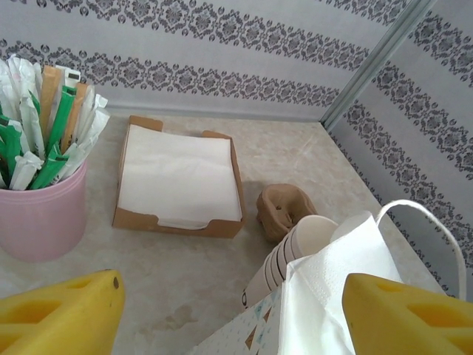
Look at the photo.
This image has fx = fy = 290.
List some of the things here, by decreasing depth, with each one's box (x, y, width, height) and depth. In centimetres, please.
brown cardboard cup holder: [256, 183, 61, 60], 56.5 cm
white napkin: [118, 125, 124, 104], 50.2 cm
cardboard napkin box: [112, 115, 134, 123], 43.0 cm
stacked paper cup: [242, 215, 96, 94], 34.8 cm
pink bucket: [0, 163, 86, 99], 32.6 cm
green sachet: [46, 86, 30, 69], 28.2 cm
green sachet: [29, 91, 12, 24], 25.7 cm
green sachet: [29, 146, 40, 43], 24.2 cm
white sachet: [10, 152, 33, 39], 23.2 cm
white paper bag: [189, 200, 277, 155], 15.7 cm
white napkin: [279, 212, 123, 143], 15.6 cm

